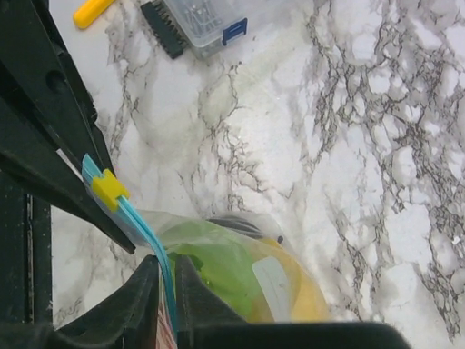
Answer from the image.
1. Am I, at my fingertips, closer than 30 cm to the yellow slider near [84, 14]? True or false?
False.
